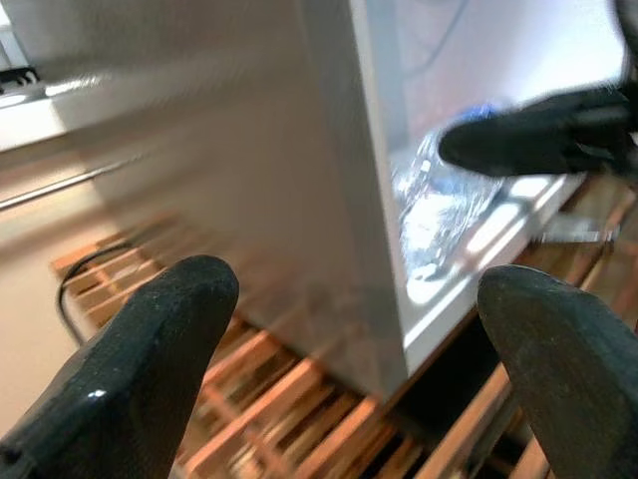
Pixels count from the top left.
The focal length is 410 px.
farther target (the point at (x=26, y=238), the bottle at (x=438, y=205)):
The point at (x=26, y=238).
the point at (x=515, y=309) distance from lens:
8.6 cm.
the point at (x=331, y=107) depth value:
13.3 cm.
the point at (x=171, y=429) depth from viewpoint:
7.3 cm.
